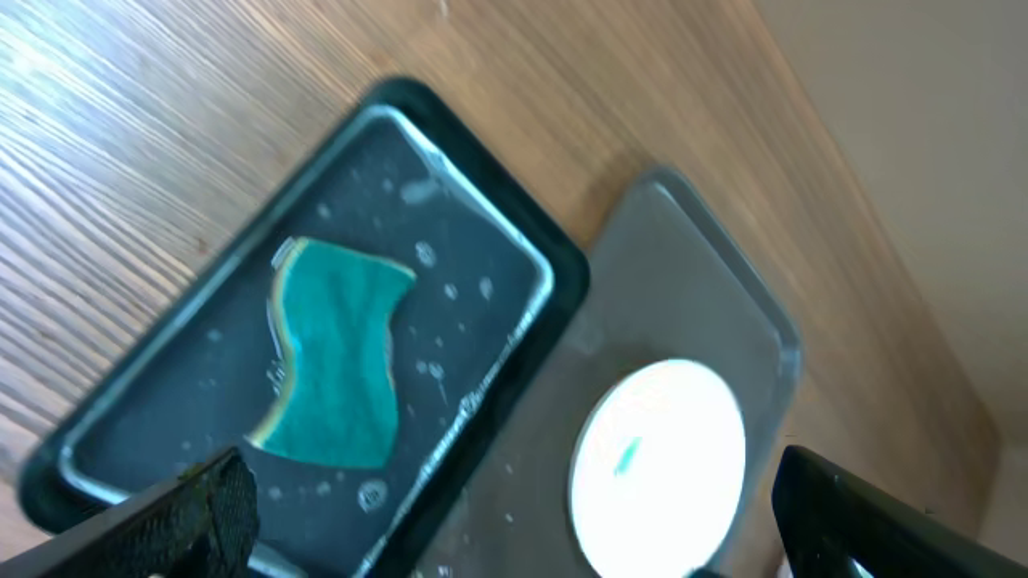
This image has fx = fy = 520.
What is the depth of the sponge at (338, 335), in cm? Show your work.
True size ≈ 12.3 cm
Edge pixels: (318, 463), (352, 250)
Size in the image = √((352 - 318)² + (463 - 250)²) = 216 px
Distance from the camera = focal length × true size / size in the image = 520 × 12.3 / 216 = 29.6 cm
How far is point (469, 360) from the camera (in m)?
0.345
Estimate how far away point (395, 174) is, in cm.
31.8
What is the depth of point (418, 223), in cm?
32.6
